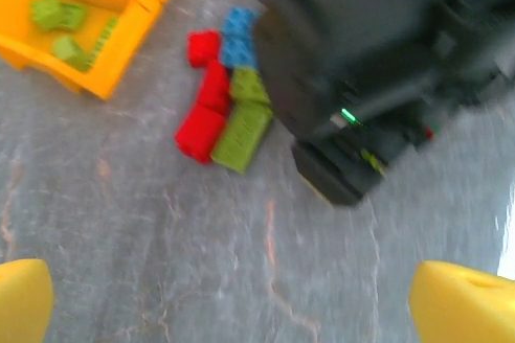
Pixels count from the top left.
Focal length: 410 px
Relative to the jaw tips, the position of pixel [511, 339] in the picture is lower.
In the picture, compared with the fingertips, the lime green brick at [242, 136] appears higher.
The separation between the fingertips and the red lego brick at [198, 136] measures 27.2 cm.
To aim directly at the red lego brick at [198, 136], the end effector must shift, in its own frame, down.
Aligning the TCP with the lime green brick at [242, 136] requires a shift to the right.
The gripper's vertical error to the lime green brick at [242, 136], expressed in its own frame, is 9.9 cm down.
